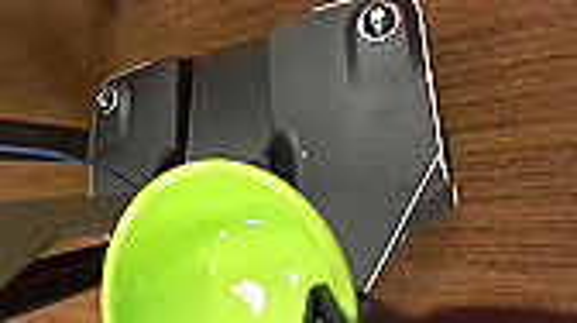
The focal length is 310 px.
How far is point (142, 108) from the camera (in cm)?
60.4
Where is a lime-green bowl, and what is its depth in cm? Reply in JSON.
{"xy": [218, 249], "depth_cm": 16.9}
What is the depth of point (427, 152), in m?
0.386
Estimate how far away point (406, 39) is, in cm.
41.3
